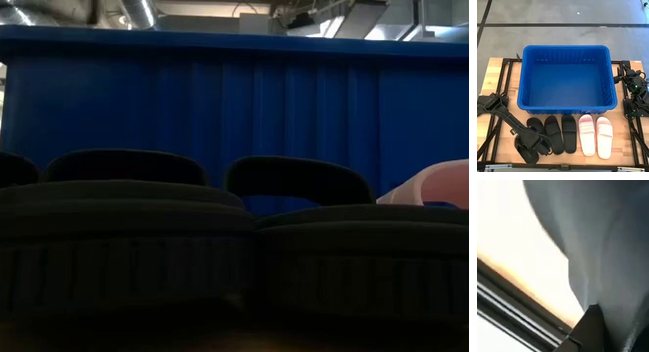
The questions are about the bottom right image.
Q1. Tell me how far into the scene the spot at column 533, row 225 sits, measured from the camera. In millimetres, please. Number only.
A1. 208

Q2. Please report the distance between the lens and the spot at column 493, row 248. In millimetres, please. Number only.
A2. 242

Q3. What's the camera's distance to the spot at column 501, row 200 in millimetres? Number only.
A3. 199

